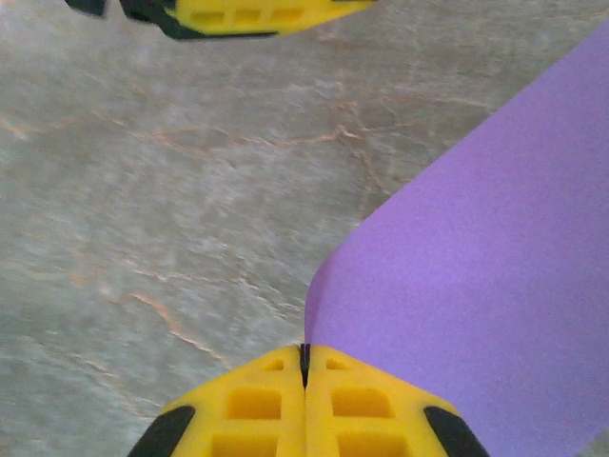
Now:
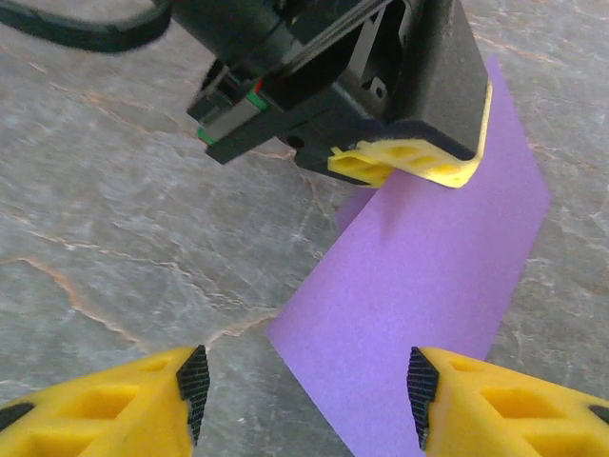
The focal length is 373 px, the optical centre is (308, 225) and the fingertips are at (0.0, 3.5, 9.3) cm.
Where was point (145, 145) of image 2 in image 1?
[203, 166]
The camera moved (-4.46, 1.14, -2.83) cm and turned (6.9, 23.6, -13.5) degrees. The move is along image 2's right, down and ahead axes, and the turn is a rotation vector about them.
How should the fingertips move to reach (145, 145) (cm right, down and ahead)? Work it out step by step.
In image 1: (203, 166)
Lens distortion: small
With the camera's turn undone = (203, 166) rotated by (-6.9, -23.6, 13.5) degrees = (25, 155)
Shift in x = 25 - 145 = -120 px
Pixels from centre = 25 - 308 = -283 px
Depth = (focal length × move right - pixels from centre × move ahead) / shift = (373 × (-4.46) - (-283) × (-2.83)) / (-120) = (-1663.58 - 800.89) / (-120) = -2464.47 / (-120) = 20.5 cm
Right of the camera = (x - centre x) × depth / focal length = (145 - 308) × 20.5 / 373 = -9.0 cm
Down from the camera = (y - centre y) × depth / focal length = (145 - 225) × 20.5 / 373 = -4.4 cm
From the fingertips = (right, down, depth) - fingertips = (-9.0, -4.4, 20.5) - (0.0, 3.5, 9.3) = (-9.0, -7.9, 11.2) cm
Between the fingers? no
